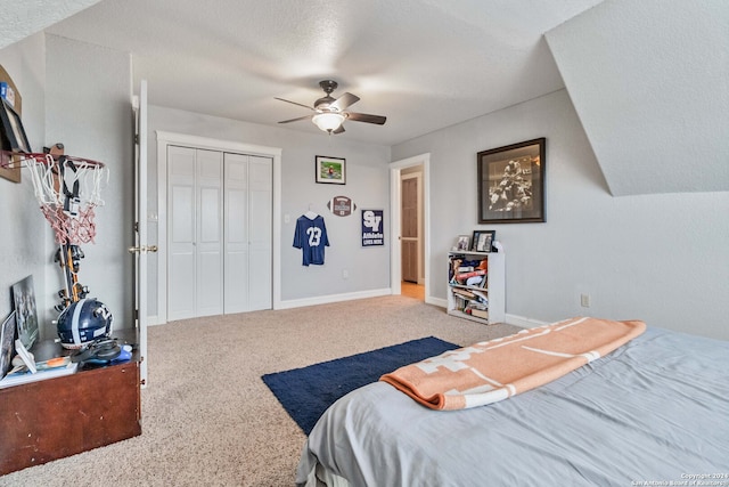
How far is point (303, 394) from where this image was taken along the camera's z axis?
2184mm

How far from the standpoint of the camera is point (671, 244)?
270cm

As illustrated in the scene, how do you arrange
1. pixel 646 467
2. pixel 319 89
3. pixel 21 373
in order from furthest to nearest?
pixel 319 89, pixel 21 373, pixel 646 467

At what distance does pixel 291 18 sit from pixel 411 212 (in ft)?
16.9

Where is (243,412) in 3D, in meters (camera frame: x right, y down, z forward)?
(-0.71, 0.98, 1.99)

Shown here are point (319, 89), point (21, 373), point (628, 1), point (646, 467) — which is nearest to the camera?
point (646, 467)

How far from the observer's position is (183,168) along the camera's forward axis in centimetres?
401

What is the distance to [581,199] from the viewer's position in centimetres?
323

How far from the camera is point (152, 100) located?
12.0ft

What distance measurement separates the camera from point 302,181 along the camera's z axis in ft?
15.7

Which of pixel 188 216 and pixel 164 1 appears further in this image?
pixel 188 216

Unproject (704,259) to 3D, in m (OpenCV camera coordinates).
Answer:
(2.53, 0.12, 2.54)

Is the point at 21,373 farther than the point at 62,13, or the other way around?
the point at 21,373

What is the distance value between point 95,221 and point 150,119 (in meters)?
1.96

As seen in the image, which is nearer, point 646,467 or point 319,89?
point 646,467

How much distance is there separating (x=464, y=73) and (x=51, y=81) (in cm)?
310

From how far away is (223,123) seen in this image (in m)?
4.23

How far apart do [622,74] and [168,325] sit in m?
4.68

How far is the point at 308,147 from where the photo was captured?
483 centimetres

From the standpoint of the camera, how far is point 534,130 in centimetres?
359

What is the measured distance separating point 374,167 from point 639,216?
11.5 ft

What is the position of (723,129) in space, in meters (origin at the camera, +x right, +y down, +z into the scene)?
(2.36, -0.75, 2.24)

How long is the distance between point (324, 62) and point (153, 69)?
4.89ft
